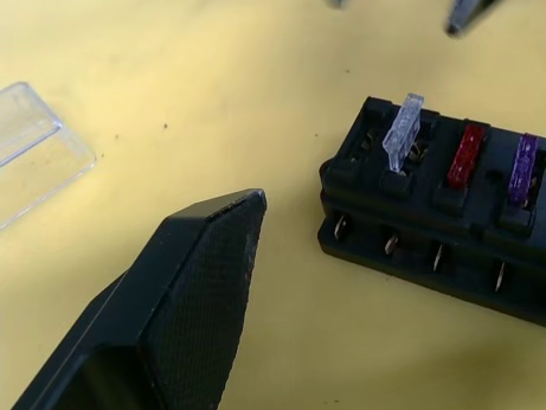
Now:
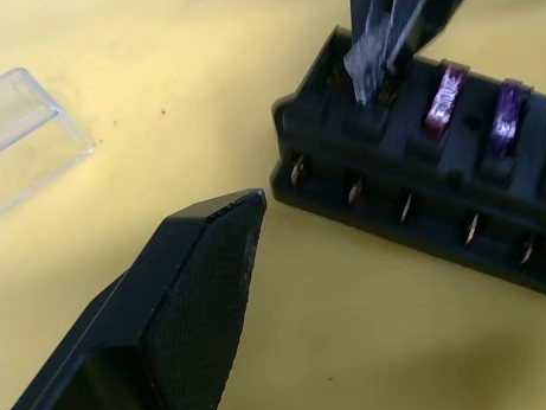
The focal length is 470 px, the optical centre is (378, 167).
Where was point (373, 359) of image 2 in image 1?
[381, 382]
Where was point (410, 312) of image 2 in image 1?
[418, 333]
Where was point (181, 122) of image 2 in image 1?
[184, 136]
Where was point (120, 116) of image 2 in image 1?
[122, 130]
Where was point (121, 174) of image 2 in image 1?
[123, 190]
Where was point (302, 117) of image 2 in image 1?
moved
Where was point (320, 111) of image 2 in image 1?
moved
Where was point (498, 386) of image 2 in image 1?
out of view
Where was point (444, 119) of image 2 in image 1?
moved
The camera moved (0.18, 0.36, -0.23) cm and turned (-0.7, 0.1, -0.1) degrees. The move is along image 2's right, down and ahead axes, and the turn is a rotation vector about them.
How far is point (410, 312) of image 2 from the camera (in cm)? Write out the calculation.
Match in image 1: (418, 333)
Lens distortion: small
With the camera's turn undone = (418, 333) rotated by (0.7, -0.1, 0.1) degrees = (417, 327)
Parallax in y = 327 - 312 = 15 px
Pixels from centre = 327 - 167 = 160 px
Depth = (focal length * move down - pixels from centre * move ahead) / parallax = (470 * 0.36 - 160 * (-0.23)) / 15 = (169.2 - (-36.8)) / 15 = 206 / 15 = 13.7 cm
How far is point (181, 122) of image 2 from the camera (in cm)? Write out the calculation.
Match in image 1: (184, 136)
Lens distortion: small
With the camera's turn undone = (184, 136) rotated by (0.7, -0.1, 0.1) degrees = (183, 130)
Parallax in y = 130 - 122 = 8 px, too small to triangulate
Depth ~ 18.4 cm
